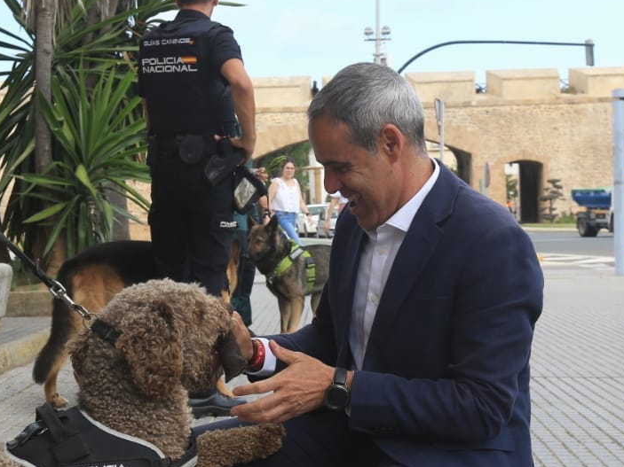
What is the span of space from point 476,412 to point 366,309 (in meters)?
0.55

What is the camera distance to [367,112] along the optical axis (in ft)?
11.1

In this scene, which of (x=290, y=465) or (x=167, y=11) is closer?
(x=290, y=465)

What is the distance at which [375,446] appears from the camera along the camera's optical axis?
11.6 ft

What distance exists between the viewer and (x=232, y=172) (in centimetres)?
657

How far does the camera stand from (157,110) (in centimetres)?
667

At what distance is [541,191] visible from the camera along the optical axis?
6288 centimetres

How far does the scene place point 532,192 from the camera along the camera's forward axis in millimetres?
65697

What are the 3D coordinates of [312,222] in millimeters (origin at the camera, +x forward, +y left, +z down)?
(45940, -33, -383)

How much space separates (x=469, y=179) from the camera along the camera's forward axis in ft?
199

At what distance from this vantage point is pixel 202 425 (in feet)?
12.4

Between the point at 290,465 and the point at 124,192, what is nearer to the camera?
the point at 290,465

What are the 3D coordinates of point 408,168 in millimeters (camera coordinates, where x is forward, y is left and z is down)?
(3485, -269, -180)

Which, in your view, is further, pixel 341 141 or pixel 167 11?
pixel 167 11

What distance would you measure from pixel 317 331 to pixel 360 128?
0.80 m

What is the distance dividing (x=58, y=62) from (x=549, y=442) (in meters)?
7.20

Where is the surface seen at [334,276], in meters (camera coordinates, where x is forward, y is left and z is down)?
(3.73, -0.07, 0.13)

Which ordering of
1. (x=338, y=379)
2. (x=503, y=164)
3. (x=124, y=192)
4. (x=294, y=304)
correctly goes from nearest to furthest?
(x=338, y=379) < (x=294, y=304) < (x=124, y=192) < (x=503, y=164)

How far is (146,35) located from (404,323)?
12.6 ft

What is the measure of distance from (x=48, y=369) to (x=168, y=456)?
12.3 feet

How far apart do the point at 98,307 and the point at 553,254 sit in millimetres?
22955

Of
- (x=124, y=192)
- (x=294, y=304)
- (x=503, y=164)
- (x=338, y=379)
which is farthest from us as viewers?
(x=503, y=164)

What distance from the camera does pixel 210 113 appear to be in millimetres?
6573
